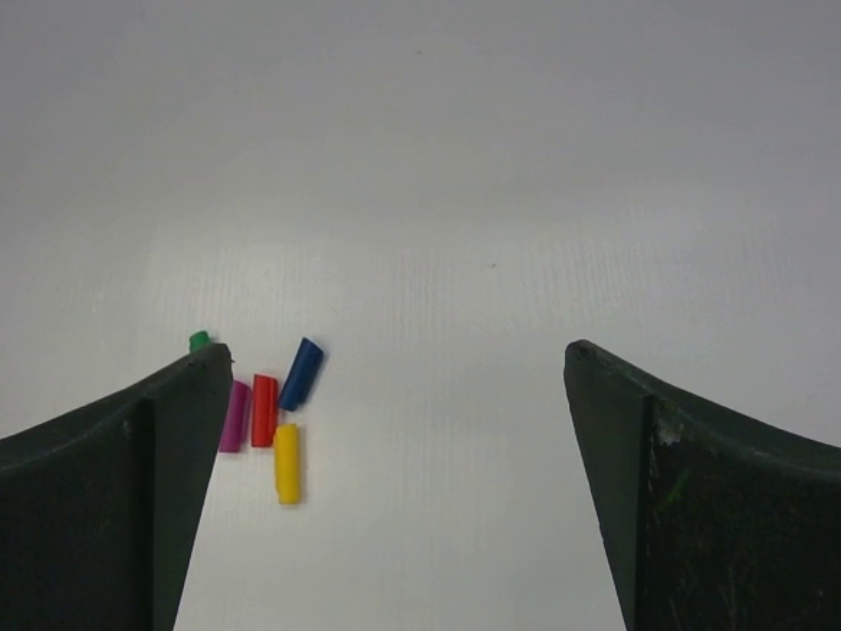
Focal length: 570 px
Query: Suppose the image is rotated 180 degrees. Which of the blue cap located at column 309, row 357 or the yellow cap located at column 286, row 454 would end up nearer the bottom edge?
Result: the blue cap
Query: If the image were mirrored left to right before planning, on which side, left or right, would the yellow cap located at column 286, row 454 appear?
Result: right
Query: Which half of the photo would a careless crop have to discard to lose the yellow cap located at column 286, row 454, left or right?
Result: left
